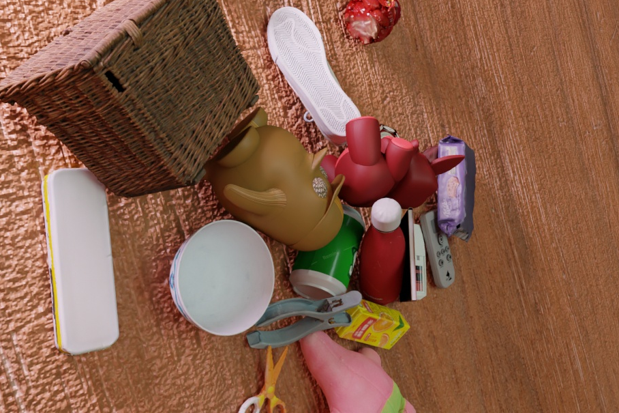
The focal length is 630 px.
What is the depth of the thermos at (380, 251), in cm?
97.7
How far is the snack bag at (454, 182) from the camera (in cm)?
125.5
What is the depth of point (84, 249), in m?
0.697
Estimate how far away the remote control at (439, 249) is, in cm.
122.6
